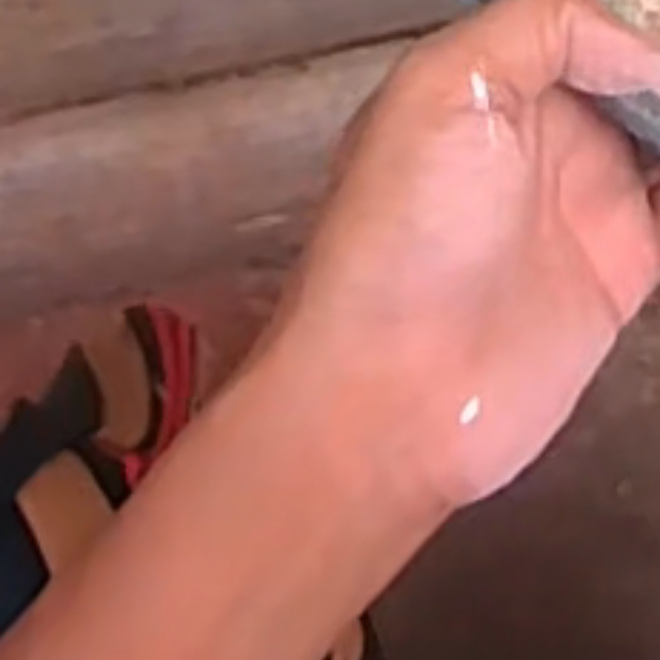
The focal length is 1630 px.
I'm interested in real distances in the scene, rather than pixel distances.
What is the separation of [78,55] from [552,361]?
38.7 cm

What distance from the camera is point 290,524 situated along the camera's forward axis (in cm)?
30.2

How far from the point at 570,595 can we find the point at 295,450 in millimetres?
475

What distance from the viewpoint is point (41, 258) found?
703mm

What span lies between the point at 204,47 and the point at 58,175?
0.269 feet

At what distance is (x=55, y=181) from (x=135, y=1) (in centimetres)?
11.1

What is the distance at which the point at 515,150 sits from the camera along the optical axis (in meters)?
0.29

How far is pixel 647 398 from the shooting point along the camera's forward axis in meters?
0.77

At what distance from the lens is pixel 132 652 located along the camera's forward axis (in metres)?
0.31

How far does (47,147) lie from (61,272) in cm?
5.6

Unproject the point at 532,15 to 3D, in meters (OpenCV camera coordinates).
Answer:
(0.037, -0.058, 0.296)

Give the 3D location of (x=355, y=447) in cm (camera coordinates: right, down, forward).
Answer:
(0.5, 2.1, 29.5)

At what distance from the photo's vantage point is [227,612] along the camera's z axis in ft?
1.02

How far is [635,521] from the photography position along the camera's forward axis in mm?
759

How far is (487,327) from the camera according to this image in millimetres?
296

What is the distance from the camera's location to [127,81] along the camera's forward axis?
2.278 feet

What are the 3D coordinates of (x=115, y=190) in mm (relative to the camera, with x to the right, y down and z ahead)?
(-92, -60, 705)

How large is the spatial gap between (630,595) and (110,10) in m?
0.35
